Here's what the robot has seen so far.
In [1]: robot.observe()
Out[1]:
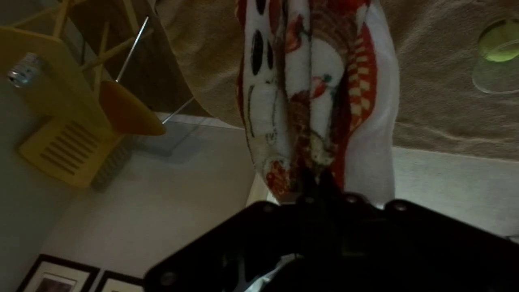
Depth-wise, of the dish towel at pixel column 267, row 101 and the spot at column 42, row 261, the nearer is the dish towel at pixel column 267, row 101.
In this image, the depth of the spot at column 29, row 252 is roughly 1.8 m.
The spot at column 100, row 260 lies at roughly 1.8 m from the camera.
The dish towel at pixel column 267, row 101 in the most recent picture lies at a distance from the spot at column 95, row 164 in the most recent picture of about 2.2 m.
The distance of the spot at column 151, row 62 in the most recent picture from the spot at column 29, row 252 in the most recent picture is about 1.4 m.
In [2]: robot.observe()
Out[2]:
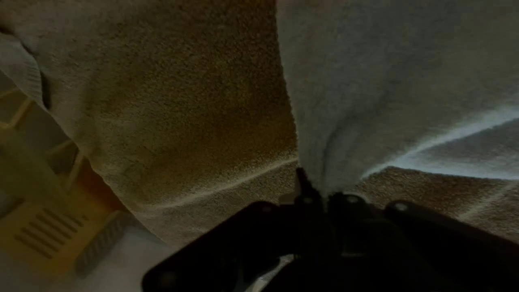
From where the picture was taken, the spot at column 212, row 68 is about 0.3 m away.
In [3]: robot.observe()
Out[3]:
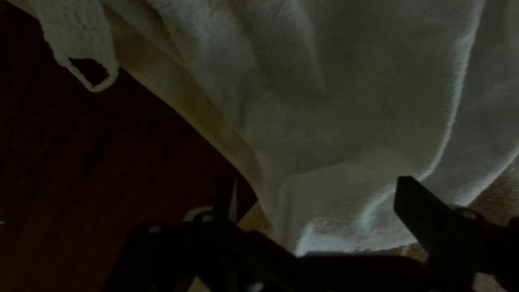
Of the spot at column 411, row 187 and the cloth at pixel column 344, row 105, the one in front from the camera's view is the spot at column 411, row 187.
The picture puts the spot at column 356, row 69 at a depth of 0.2 m.
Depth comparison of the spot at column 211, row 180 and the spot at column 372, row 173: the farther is the spot at column 211, row 180.
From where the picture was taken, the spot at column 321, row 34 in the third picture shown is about 0.2 m away.
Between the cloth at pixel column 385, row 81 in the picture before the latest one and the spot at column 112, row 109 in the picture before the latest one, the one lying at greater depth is the spot at column 112, row 109 in the picture before the latest one.
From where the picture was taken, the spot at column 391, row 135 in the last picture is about 0.2 m away.
